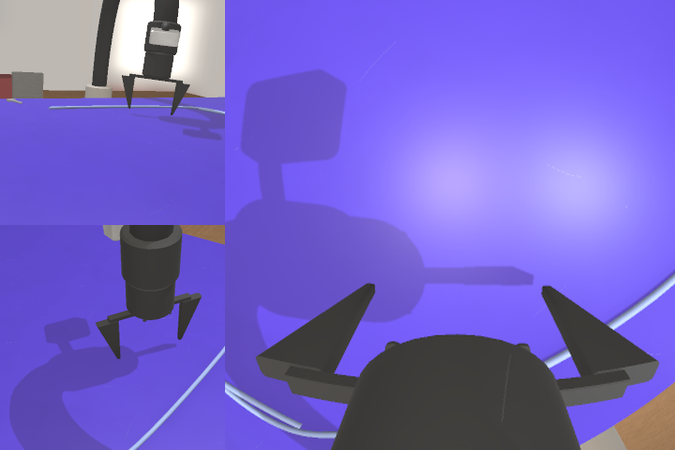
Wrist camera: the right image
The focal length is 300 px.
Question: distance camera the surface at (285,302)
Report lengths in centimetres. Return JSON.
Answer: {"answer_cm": 16.7}

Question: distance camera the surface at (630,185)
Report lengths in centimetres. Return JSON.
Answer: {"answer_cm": 15.1}

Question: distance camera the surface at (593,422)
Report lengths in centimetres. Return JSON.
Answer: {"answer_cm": 19.8}

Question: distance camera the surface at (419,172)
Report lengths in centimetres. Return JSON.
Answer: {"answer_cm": 14.9}

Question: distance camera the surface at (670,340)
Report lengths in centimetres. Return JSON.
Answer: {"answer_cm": 17.9}

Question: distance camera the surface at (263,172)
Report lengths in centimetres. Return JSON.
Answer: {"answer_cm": 14.8}

